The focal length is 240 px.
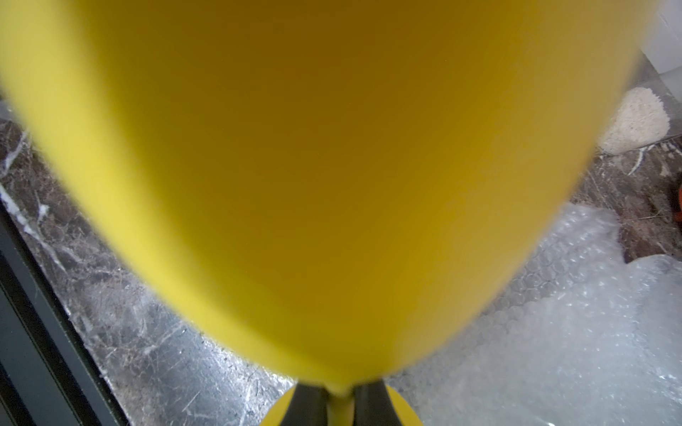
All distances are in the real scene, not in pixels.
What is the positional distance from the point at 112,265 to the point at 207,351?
0.096m

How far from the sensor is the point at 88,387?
16.9cm

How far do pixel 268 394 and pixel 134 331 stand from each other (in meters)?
0.111

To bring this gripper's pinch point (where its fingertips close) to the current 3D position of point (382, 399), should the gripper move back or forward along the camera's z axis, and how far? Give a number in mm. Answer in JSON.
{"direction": "back", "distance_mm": 32}

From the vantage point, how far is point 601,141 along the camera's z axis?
0.286 meters

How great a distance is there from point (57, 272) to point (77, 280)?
15 millimetres

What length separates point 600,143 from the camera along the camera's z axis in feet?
0.946

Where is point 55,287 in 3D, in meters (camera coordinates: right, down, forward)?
(-0.209, 0.052, 0.176)

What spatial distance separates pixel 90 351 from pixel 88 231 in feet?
0.271

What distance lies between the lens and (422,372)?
0.692 feet

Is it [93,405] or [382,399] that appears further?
[93,405]

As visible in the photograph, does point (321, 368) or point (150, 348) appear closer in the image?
point (321, 368)

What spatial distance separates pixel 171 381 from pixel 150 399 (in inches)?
0.66

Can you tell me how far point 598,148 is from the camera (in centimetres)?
29.4

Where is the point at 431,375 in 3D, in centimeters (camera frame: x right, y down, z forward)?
(8.2, 13.5, 21.2)

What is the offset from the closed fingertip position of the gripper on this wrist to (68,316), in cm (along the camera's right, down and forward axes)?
(-19.9, 2.1, 8.0)

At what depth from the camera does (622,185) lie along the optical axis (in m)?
0.291

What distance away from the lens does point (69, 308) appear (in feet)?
0.576

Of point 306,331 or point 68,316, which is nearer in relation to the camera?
point 306,331

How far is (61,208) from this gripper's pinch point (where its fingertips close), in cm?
24.0

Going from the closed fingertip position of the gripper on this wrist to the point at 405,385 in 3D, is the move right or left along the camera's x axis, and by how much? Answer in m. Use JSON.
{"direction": "right", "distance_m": 0.057}

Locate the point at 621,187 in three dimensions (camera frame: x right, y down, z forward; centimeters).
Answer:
(34.4, -2.8, 29.0)

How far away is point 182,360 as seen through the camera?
18.3cm

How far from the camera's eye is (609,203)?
283 millimetres

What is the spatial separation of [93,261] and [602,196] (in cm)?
51.4
